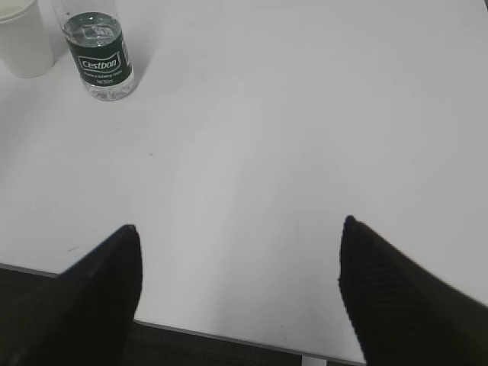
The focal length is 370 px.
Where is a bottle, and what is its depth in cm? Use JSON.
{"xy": [98, 51], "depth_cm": 38.8}
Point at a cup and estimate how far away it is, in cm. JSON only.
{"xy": [23, 36], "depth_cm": 41.7}
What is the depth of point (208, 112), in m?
0.451
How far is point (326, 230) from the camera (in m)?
0.373
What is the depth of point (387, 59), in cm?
53.5
